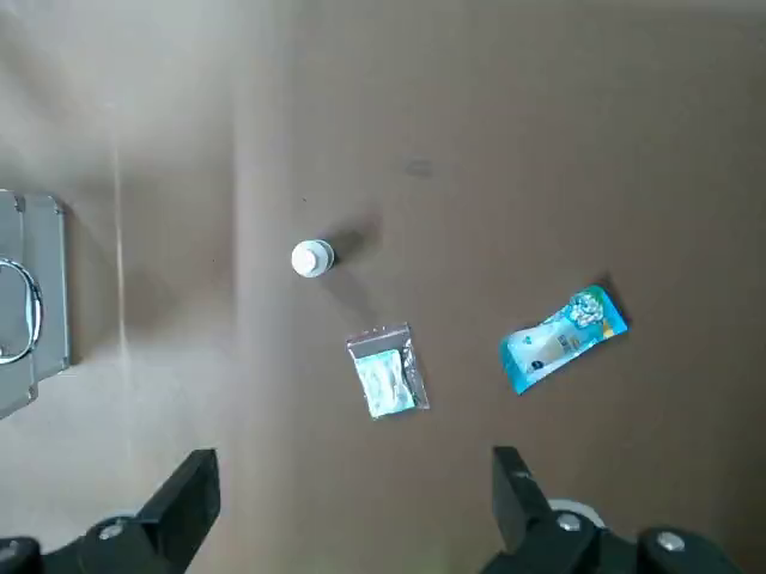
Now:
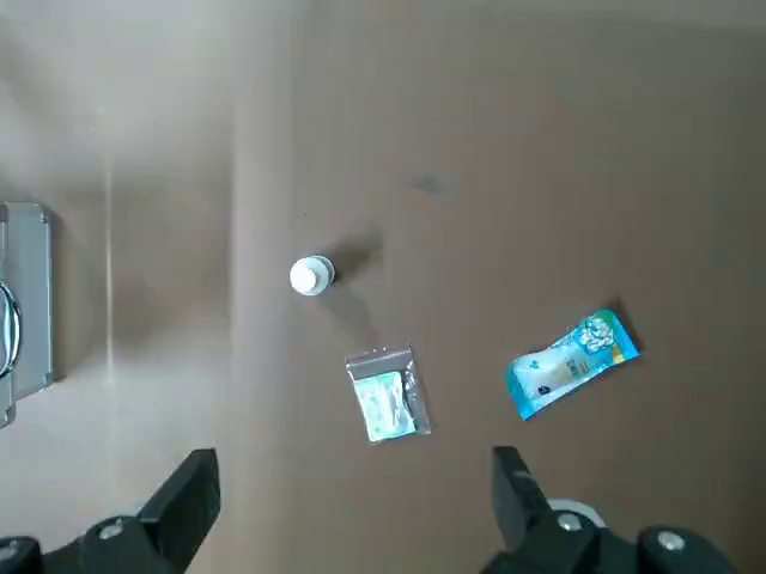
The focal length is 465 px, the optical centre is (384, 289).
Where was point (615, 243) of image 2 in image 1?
[603, 222]
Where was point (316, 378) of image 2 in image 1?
[319, 357]
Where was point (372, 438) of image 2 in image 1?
[373, 414]
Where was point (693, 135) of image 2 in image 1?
[677, 116]
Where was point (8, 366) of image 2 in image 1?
[31, 346]
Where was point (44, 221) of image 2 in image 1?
[58, 213]
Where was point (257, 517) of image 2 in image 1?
[266, 491]
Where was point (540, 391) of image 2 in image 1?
[533, 366]
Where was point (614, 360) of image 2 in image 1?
[604, 335]
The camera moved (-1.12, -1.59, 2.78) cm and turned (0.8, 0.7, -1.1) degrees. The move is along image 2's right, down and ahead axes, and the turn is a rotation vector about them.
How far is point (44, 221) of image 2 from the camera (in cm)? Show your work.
In image 1: (58, 213)
Lens distortion: small
Corrected for the turn = (58, 213) rotated by (-0.8, -0.7, 1.1) degrees = (52, 213)
Parallax in x = 52 − 44 = 8 px, too small to triangulate
Depth ≈ 60.2 cm
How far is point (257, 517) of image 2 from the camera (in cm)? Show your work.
In image 1: (266, 491)
Lens distortion: small
Corrected for the turn = (266, 491) rotated by (-0.8, -0.7, 1.1) degrees = (255, 497)
Parallax in y = 497 − 517 = -20 px
Pixels from centre = 497 − 289 = 208 px
Depth = (focal length × move down − pixels from centre × move ahead) ÷ parallax = (465 × (-1.59) − 208 × 2.78) ÷ (-20) = (-739.35 − 578.24) ÷ (-20) = -1317.59 ÷ (-20) = 65.9 cm
